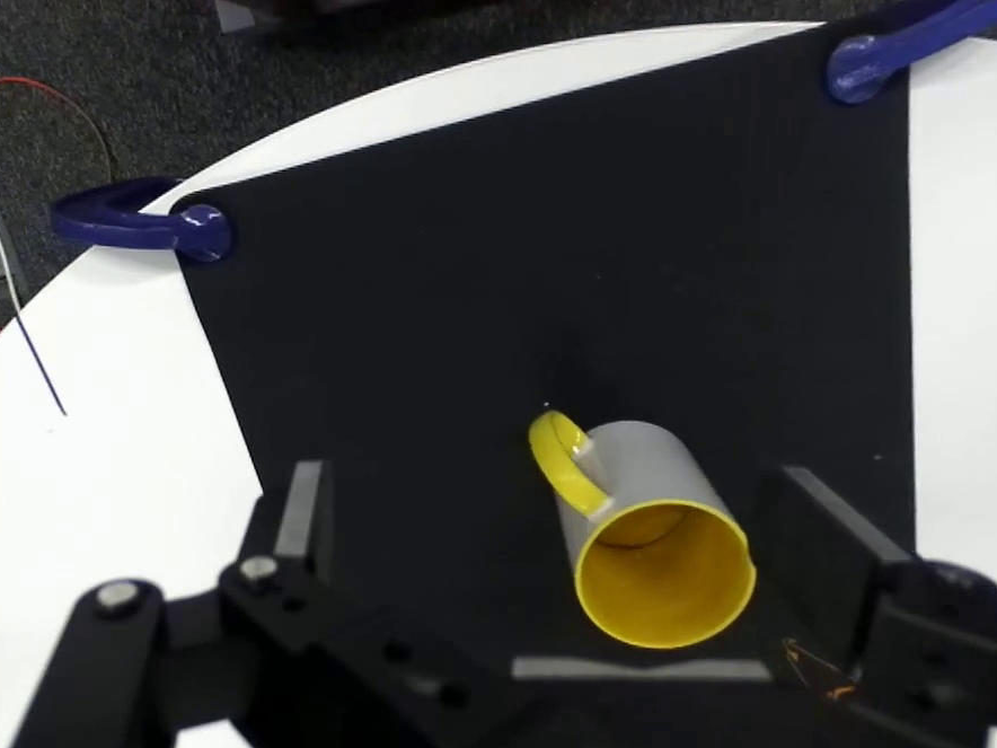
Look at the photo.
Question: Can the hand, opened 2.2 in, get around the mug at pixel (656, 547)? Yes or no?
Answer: No

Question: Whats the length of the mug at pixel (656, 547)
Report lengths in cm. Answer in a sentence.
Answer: Measured along its longest side, the mug at pixel (656, 547) is about 12.0 cm.

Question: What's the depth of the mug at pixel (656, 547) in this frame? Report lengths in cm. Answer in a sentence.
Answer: The range from the camera to the mug at pixel (656, 547) is 43.9 cm.

